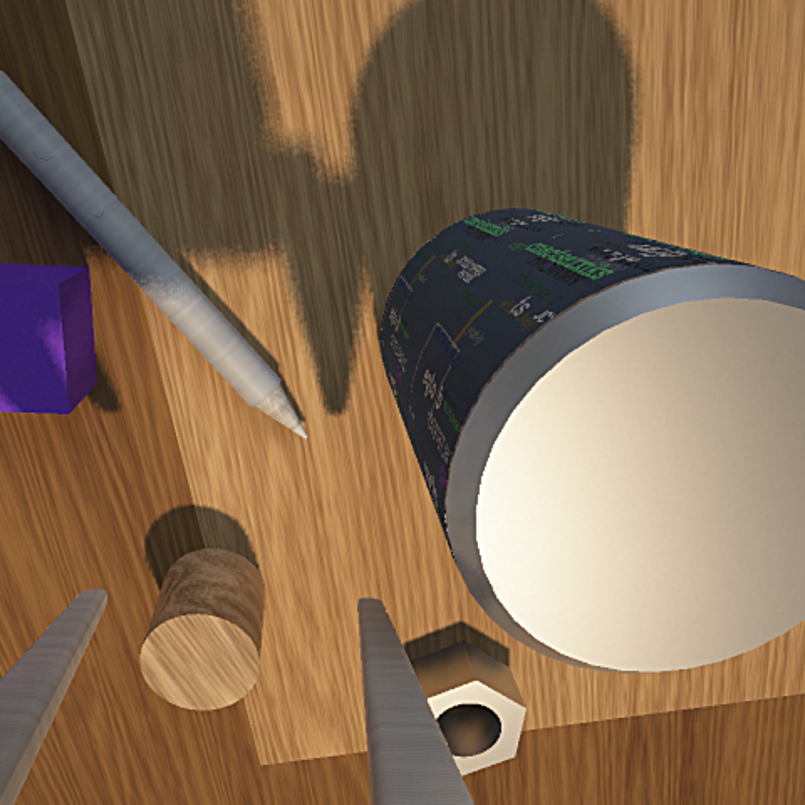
the nut @ 477,723 approach depth from the jaw tips: 0.055m
tool tip to the marker @ 106,218 along axis: 0.046m
up-down alignment to the marker @ 106,218, tool frame: Up: 0.090m
the nut @ 477,723 horizontal offset from tool tip: Right: 0.081m
jaw alignment to the cylinder @ 205,631: Left: 0.012m; down: 0.029m
gripper move toward the can @ 623,436: Right: 0.068m; up: 0.066m; back: 0.048m
the spot at pixel 480,225 target offset from the jaw tips: Right: 0.063m; up: 0.089m; forward: 0.038m
finger alignment to the spot at pixel 326,406: Right: 0.024m; up: 0.030m
